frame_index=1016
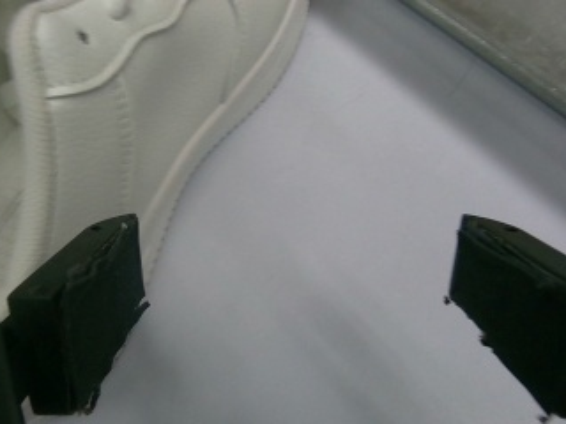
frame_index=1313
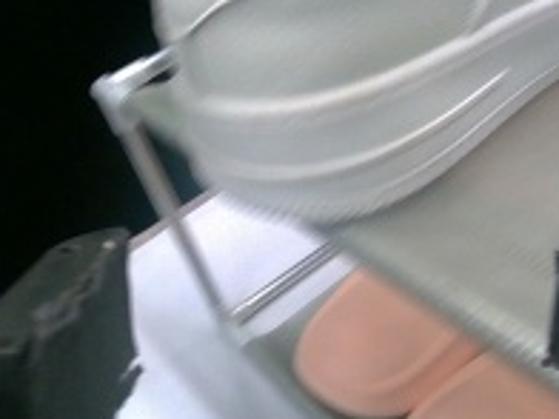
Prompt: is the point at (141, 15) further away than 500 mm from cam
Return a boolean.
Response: True

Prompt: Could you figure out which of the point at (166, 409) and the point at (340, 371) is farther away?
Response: The point at (166, 409).

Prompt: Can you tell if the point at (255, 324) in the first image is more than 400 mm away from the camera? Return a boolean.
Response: False

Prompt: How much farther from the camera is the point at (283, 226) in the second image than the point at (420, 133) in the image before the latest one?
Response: 299 mm.

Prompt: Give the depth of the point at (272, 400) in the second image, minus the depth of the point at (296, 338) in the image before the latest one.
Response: 208 mm.

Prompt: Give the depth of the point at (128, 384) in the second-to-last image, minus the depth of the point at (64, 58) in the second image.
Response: -984 mm.

